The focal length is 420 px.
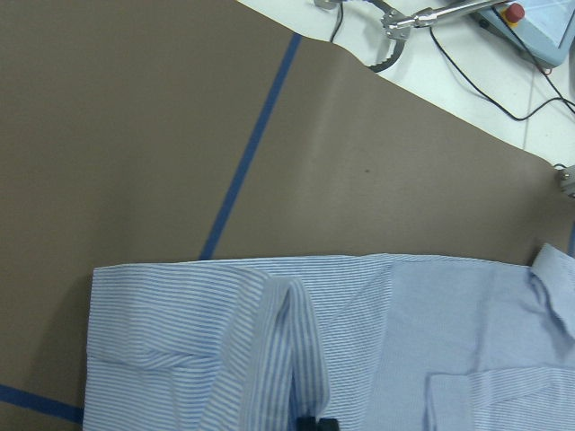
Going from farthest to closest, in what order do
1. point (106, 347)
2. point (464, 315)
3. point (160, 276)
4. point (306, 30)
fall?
point (306, 30)
point (464, 315)
point (160, 276)
point (106, 347)

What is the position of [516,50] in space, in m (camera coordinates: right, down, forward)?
(0.388, -0.284, 0.707)

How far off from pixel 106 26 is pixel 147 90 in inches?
2.84

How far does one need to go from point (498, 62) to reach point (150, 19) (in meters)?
0.560

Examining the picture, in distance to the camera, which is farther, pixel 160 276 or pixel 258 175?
pixel 258 175

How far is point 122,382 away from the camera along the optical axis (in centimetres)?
31.5

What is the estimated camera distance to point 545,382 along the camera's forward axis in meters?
0.438

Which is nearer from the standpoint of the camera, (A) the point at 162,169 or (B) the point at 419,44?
(A) the point at 162,169

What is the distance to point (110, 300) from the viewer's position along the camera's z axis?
1.075 feet

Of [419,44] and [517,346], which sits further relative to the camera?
[419,44]

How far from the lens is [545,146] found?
0.672m

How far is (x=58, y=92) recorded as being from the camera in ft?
1.175

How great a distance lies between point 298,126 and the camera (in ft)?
1.392

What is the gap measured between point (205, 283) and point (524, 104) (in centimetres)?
61.0

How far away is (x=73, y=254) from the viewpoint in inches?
12.99

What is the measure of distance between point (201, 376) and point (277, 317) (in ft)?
0.629

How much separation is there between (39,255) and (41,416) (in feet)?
0.382

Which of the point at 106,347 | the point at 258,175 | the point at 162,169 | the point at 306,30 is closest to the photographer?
the point at 106,347

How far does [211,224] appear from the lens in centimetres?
37.1

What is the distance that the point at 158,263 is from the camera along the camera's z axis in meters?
0.346

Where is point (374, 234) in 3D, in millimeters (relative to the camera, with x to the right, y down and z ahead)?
(87, 17, 420)

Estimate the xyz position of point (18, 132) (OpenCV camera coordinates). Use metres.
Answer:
(-0.220, -0.070, 0.340)

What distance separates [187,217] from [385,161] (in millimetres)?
218
